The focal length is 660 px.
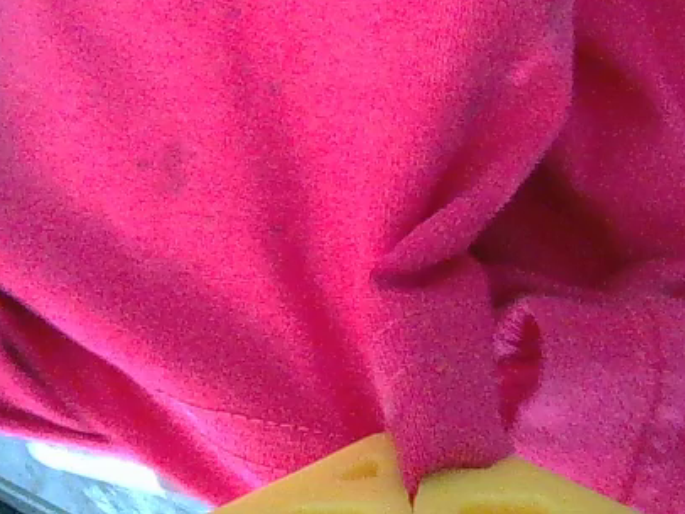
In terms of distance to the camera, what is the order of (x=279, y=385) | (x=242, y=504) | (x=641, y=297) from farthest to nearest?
1. (x=279, y=385)
2. (x=641, y=297)
3. (x=242, y=504)

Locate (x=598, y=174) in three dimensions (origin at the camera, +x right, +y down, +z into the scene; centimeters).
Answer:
(5.3, -1.7, 13.2)

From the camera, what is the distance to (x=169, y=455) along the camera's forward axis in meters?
0.187

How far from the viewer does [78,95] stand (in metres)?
0.207

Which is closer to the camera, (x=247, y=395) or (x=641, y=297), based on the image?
(x=641, y=297)

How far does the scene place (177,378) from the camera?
0.550ft

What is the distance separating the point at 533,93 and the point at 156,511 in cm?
24.8

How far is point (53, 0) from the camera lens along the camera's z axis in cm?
21.3

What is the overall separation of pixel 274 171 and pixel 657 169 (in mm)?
91

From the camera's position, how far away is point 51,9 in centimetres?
21.3

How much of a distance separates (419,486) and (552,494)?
0.048 ft

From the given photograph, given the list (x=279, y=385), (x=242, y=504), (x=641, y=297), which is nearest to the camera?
(x=242, y=504)

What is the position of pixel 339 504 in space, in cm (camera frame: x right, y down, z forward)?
(0.0, 2.7, 7.4)

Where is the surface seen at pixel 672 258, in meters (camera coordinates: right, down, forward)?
(0.067, 0.000, 0.129)

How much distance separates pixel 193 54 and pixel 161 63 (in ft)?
0.040

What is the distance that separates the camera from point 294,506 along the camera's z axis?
0.243 feet

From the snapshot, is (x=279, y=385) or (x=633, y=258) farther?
(x=279, y=385)

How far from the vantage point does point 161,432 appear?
0.619ft

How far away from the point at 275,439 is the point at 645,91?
111 millimetres

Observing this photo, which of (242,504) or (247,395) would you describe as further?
(247,395)

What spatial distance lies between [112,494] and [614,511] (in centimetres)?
28.6

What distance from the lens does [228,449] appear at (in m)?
0.160

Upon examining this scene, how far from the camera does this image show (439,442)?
0.080 metres
